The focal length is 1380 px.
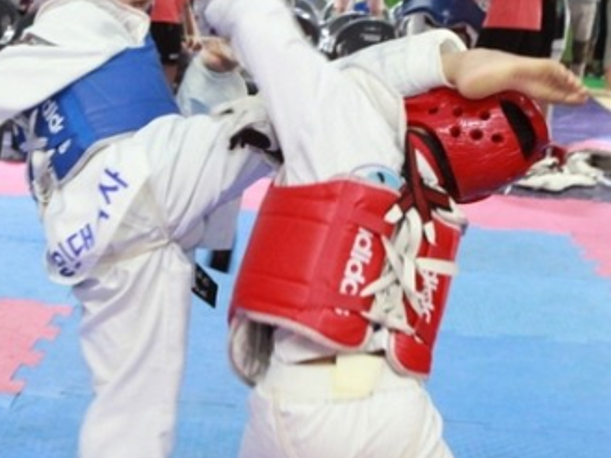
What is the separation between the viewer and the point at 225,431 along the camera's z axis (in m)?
4.14

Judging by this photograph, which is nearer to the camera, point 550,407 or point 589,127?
point 550,407

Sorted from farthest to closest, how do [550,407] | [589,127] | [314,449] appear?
1. [589,127]
2. [550,407]
3. [314,449]

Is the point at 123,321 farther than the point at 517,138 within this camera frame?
Yes

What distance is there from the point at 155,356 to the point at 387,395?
0.77 metres

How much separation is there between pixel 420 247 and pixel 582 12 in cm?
1308

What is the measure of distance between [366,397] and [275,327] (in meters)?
0.22

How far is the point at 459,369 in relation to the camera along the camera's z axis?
480 cm

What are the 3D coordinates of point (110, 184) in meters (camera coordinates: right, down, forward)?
(-0.39, -0.09, 2.79)

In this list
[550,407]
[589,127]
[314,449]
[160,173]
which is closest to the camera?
[314,449]

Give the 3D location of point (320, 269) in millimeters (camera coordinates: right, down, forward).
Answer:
(24, 66, 2223)

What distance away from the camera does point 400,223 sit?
229 centimetres

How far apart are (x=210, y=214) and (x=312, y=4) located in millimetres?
10444

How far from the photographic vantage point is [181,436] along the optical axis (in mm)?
4075

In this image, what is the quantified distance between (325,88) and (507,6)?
6.40 m

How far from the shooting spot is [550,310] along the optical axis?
18.5ft

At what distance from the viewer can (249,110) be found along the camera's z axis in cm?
264

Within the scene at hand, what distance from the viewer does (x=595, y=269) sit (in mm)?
6428

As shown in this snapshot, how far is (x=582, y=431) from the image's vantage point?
429cm

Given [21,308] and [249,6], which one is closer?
[249,6]

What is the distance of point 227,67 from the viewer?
9.20 ft

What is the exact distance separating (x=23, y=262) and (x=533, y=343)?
2.20 meters

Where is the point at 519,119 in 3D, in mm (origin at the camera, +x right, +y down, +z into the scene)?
(361, -185, 2330)
